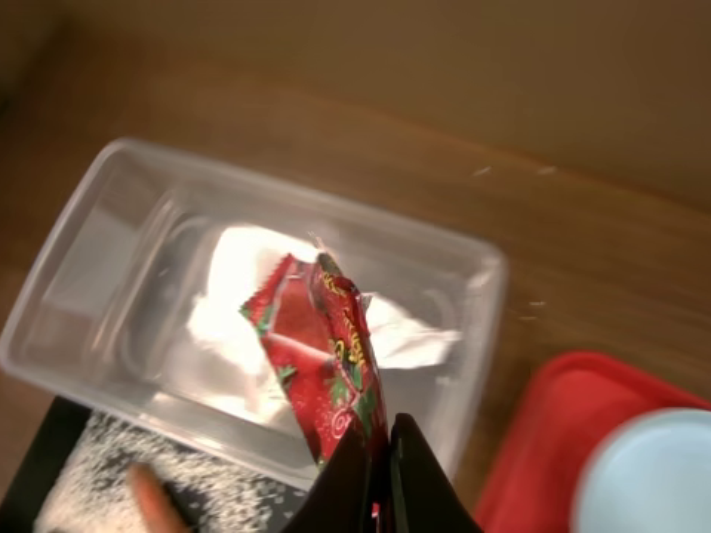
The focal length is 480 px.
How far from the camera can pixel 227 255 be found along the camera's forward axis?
45.0 centimetres

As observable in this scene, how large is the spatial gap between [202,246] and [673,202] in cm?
43.2

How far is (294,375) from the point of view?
105 millimetres

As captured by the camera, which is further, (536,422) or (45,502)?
(45,502)

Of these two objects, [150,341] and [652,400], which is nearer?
[652,400]

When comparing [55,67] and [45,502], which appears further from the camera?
[55,67]

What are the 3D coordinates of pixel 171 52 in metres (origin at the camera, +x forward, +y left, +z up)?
(0.533, 0.199, 0.232)

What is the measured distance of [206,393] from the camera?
16.37 inches

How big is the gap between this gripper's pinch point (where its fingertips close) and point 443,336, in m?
0.272

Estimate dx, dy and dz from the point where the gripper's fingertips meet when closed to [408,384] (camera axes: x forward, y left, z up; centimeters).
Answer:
(29.6, -3.8, -6.2)

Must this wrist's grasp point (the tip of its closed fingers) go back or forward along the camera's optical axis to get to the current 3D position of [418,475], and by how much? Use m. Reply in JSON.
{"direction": "back", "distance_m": 0.028}

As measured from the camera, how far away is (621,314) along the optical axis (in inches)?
15.39

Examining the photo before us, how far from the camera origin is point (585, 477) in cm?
35.3

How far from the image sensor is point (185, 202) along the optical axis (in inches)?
18.19

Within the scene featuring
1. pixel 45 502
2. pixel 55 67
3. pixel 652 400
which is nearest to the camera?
pixel 652 400

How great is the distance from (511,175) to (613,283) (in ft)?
0.435

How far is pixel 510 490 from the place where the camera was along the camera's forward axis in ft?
1.191

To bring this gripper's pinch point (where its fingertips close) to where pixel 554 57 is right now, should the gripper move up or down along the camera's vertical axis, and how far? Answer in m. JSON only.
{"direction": "up", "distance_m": 0.180}

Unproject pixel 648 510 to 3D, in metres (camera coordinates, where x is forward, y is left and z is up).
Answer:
(0.345, -0.222, -0.185)

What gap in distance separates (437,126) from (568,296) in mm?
202

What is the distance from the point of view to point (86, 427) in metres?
0.422

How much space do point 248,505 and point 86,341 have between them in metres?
0.192

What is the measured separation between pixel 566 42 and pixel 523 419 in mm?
281

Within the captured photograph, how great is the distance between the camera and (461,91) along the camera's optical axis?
15.79 inches

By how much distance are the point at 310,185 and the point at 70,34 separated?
34.5cm

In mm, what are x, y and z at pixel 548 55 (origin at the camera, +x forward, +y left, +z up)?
(326, -135, 148)

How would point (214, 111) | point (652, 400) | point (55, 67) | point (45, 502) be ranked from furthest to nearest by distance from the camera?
point (55, 67)
point (214, 111)
point (45, 502)
point (652, 400)
